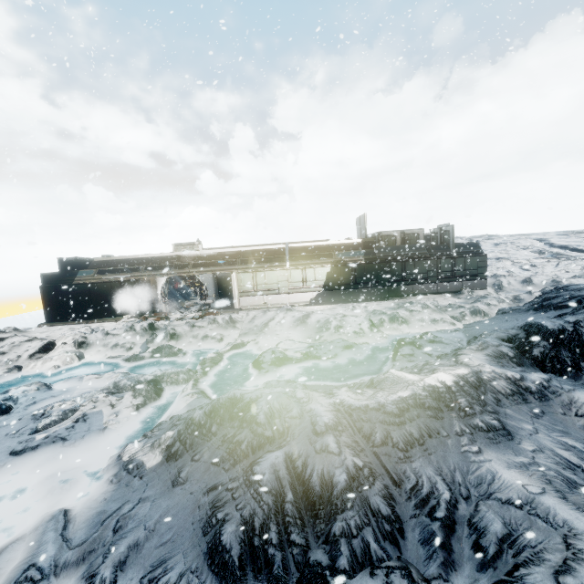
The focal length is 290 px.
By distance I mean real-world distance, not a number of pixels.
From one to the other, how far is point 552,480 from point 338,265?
1701 cm

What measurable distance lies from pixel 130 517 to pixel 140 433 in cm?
379

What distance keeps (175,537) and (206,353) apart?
1135cm

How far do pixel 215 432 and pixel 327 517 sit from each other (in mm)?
3055

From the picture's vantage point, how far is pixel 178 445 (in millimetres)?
6582

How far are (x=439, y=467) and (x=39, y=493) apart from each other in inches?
328

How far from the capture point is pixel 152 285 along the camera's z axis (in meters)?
21.0

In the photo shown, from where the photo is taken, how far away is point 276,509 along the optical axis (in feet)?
14.7

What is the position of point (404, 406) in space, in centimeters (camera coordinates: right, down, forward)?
(238, 241, 616)

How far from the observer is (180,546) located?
458 cm

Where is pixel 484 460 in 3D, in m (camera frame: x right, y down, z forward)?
(3.38, 2.96, 5.14)

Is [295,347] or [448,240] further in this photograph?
[448,240]

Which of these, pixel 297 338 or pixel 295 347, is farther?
pixel 297 338

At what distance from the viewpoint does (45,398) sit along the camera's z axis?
10883 mm

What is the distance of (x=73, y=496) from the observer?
20.6ft

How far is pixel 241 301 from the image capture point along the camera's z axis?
2134 centimetres

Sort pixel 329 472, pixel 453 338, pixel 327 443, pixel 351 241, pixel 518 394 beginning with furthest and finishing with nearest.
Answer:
pixel 351 241, pixel 453 338, pixel 518 394, pixel 327 443, pixel 329 472

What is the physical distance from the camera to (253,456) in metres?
5.61

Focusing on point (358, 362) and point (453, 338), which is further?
point (453, 338)

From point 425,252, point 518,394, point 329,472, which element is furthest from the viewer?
point 425,252

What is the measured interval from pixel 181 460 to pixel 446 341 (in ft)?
40.5

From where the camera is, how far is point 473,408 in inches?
241

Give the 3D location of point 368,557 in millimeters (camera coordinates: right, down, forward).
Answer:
(1054, 3679, 4039)
